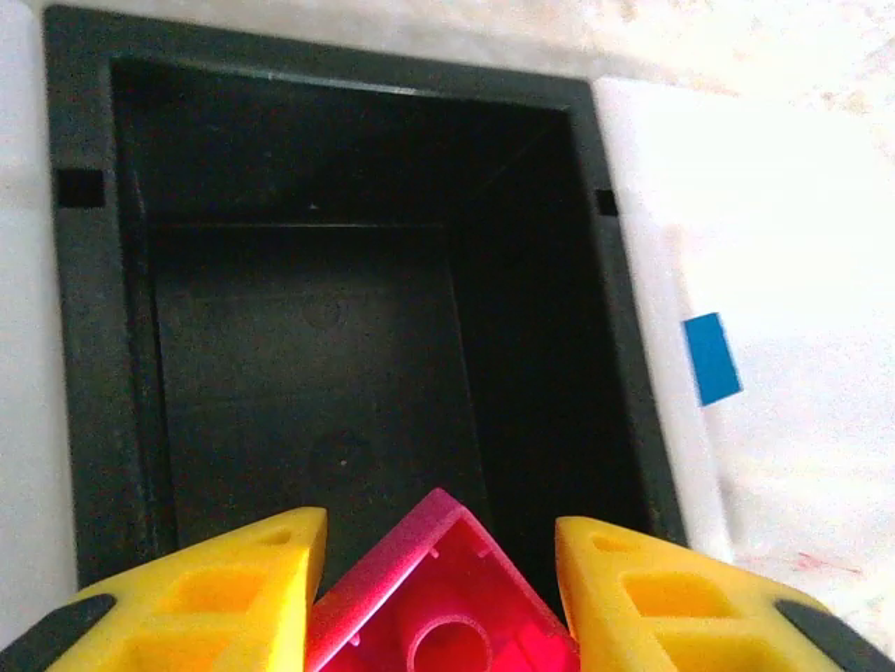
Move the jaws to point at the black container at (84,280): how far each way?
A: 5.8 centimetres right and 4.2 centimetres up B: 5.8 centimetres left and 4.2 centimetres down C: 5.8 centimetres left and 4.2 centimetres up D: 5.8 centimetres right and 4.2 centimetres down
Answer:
C
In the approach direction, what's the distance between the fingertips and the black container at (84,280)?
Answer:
1.4 centimetres.
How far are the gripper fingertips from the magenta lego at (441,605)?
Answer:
1.3 centimetres.
